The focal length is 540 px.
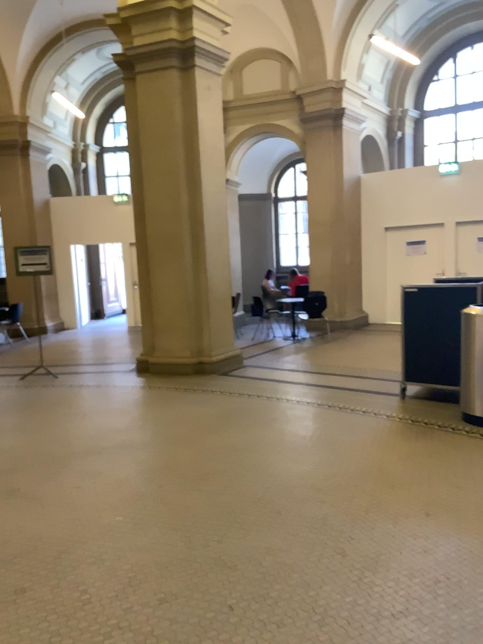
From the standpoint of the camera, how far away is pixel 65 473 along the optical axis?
3975mm

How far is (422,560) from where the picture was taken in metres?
2.70

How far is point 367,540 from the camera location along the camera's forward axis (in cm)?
290

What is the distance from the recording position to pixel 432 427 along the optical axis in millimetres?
4602

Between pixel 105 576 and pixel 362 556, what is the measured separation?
1295mm

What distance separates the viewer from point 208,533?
3.04 metres

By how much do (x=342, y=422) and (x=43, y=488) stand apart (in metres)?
2.55

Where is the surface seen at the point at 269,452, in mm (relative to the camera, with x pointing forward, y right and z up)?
(4219, 224, -1075)

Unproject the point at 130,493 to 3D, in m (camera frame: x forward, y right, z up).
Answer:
(3.60, -0.73, -1.19)

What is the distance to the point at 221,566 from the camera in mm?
2723

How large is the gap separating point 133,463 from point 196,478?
0.59 metres

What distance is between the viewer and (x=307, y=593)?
97.5 inches

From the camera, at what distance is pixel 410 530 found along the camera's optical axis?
2.98 m

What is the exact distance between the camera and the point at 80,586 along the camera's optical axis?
2611 mm

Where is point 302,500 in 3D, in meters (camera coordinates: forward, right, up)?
(3.38, 0.38, -1.16)
